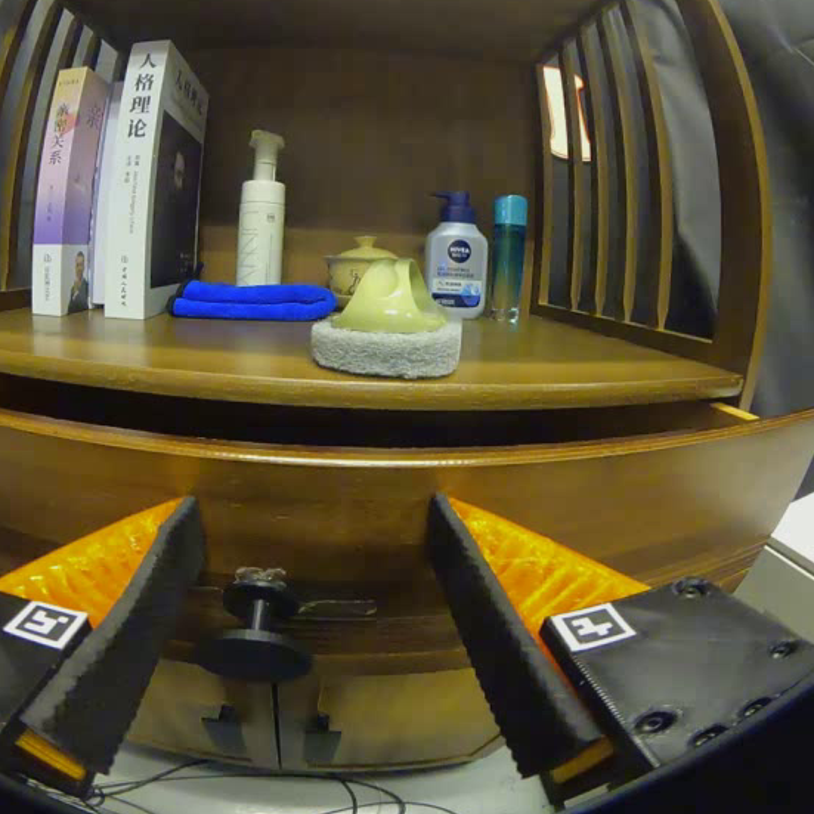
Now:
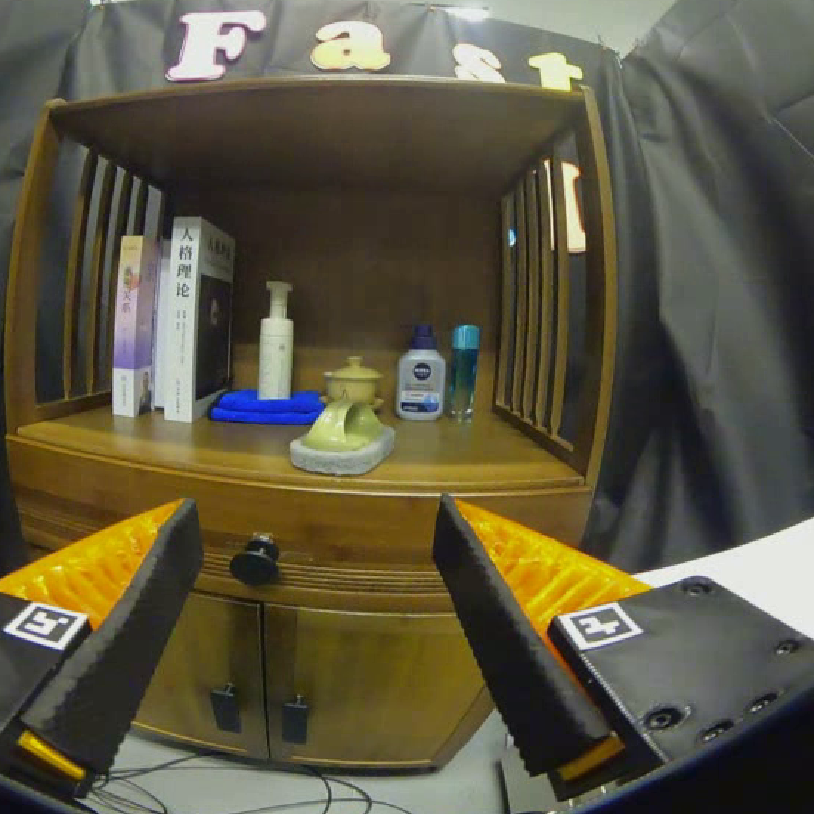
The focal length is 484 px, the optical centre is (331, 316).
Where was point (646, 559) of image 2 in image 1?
hidden
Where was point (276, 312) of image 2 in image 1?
[263, 172]
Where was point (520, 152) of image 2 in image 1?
[578, 0]
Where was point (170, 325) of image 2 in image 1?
[117, 179]
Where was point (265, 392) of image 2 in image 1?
[247, 278]
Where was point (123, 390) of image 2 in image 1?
[46, 277]
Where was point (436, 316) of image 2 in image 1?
[469, 189]
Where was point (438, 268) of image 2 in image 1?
[462, 138]
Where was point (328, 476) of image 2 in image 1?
[384, 380]
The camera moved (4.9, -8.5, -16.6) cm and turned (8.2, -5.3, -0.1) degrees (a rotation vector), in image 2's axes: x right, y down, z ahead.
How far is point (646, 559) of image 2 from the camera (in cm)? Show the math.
Match in image 1: hidden, so can't triangulate
Depth by eye ≈ 80.8 cm
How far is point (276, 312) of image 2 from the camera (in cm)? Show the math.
Match in image 1: (263, 172)
Lens distortion: too large to triangulate
Depth by eye ≈ 64.0 cm
